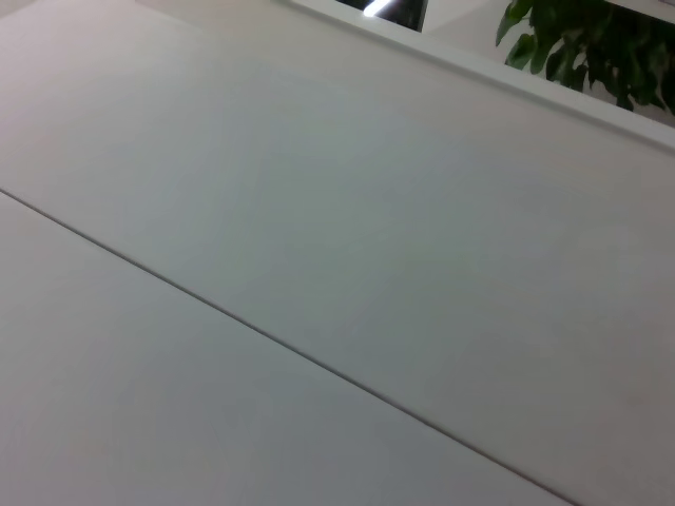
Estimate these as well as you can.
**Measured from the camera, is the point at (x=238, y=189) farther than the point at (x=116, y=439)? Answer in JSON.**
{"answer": true}

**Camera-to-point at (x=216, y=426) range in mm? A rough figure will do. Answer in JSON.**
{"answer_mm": 522}

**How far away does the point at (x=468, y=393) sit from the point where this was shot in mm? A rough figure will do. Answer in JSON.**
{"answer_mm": 572}

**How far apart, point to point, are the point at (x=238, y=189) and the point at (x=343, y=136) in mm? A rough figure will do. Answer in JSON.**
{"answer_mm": 169}

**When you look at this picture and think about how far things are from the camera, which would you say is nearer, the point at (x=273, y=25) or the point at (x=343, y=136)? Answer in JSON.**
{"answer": "point at (x=343, y=136)"}

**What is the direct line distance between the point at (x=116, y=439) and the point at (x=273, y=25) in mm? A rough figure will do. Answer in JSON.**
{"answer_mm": 690}

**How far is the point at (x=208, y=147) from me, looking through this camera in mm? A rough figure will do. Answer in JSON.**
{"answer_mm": 759}

